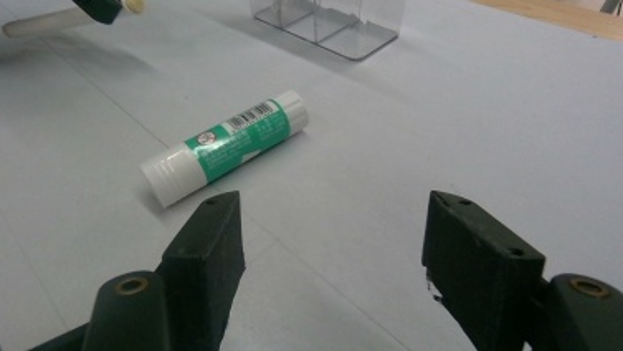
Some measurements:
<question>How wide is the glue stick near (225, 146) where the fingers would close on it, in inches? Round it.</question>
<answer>Roughly 1 inch.</answer>
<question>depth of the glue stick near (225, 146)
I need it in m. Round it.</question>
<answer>Roughly 0.19 metres from the viewpoint.</answer>
